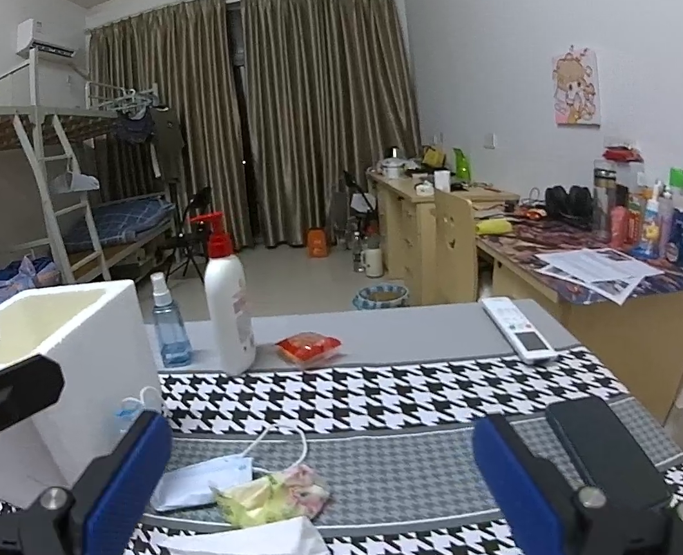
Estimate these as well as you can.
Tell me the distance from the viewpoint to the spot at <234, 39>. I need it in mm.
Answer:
Approx. 3436 mm.
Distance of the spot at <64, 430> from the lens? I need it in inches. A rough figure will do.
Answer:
Approx. 9 in.
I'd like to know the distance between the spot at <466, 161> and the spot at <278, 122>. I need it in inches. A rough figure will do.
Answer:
Approx. 77 in.
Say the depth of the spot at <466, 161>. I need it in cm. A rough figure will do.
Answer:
Approx. 254 cm.
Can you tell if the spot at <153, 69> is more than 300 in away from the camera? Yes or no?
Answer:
No.
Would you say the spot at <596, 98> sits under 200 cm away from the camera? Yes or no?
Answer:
Yes.
